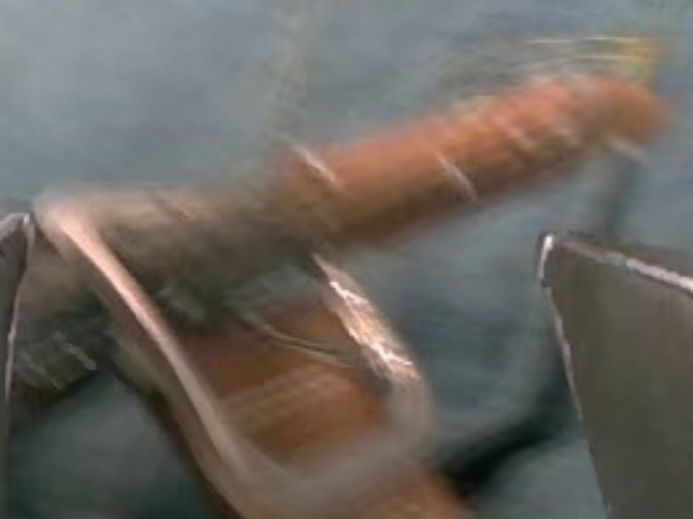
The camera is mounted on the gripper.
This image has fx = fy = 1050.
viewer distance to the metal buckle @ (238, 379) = 5.1 inches.
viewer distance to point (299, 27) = 10.1 inches.
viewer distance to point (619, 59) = 8.6 inches.
